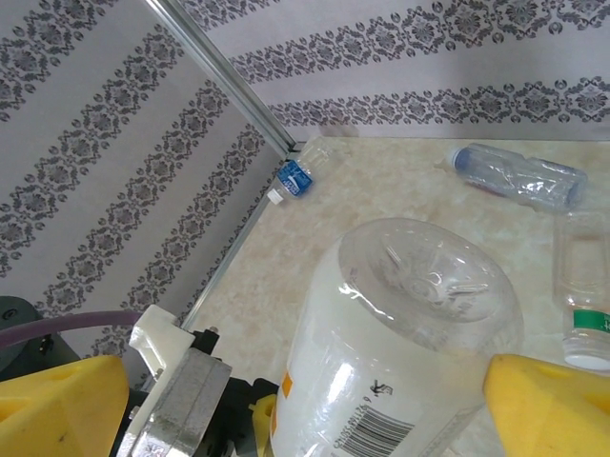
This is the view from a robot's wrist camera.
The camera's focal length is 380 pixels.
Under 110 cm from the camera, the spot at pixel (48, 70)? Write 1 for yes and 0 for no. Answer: 1
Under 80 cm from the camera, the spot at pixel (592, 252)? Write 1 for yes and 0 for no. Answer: 1
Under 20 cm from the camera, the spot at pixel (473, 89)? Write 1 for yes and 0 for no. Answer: 0
